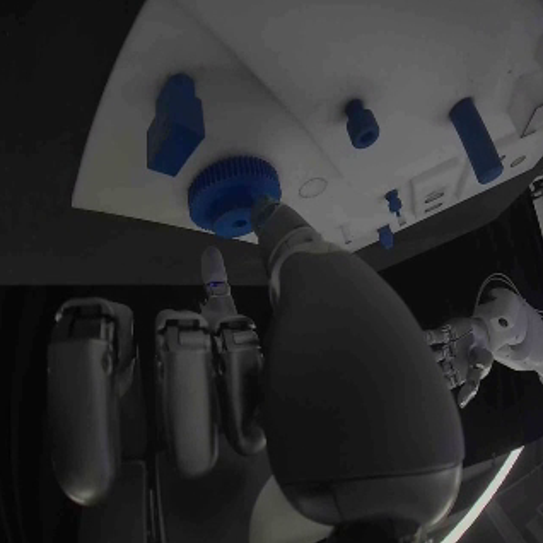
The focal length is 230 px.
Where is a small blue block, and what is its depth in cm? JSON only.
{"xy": [176, 120], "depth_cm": 6.2}
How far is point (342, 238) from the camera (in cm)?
30.2
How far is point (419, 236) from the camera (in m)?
0.435
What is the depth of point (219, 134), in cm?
10.0
